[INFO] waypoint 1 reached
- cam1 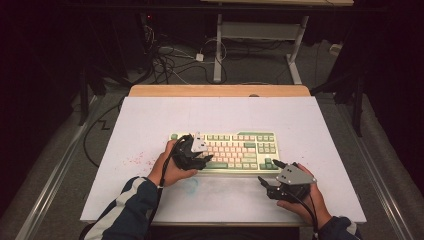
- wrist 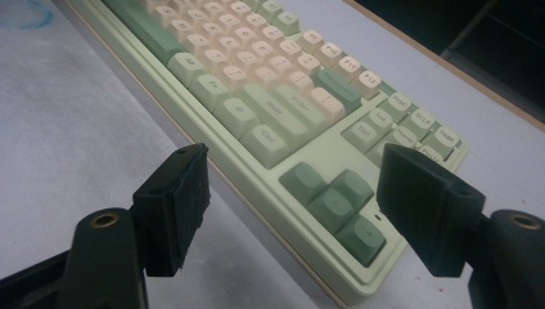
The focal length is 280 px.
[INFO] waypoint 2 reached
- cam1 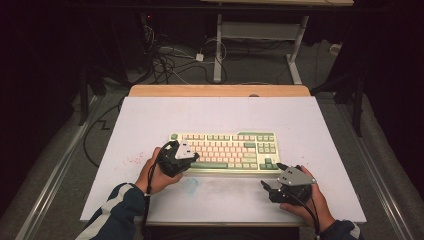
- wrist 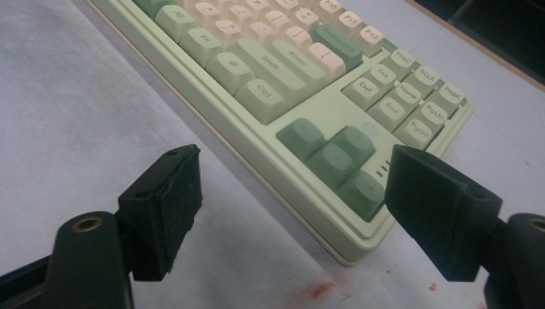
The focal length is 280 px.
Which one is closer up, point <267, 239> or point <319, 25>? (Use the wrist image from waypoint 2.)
point <267, 239>
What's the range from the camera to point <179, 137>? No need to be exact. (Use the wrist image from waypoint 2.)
14 cm
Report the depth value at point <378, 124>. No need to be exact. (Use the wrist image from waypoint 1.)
18 cm
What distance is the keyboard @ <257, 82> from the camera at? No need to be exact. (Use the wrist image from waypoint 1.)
18 cm
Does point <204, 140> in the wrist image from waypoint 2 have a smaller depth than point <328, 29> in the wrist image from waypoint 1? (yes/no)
yes
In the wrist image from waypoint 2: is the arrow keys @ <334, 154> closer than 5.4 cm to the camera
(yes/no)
no
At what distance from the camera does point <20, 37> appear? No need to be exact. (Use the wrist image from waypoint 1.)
18 cm
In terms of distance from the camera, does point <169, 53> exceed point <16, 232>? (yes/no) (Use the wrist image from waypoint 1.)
yes
